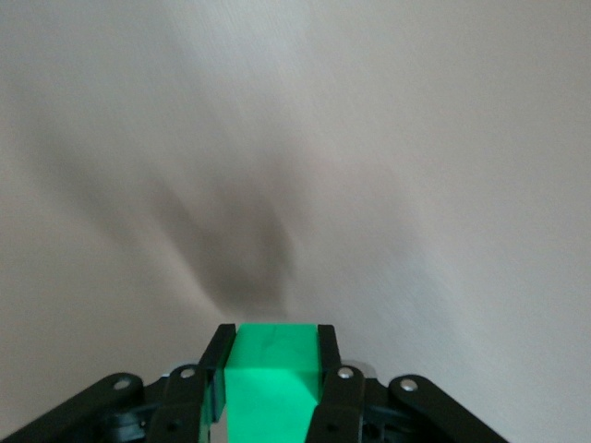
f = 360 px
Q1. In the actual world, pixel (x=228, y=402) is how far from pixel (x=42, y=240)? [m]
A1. 0.135

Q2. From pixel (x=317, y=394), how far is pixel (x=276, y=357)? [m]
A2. 0.019

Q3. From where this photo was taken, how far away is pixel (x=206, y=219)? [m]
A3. 0.181

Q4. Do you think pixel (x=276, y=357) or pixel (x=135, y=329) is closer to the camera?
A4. pixel (x=276, y=357)

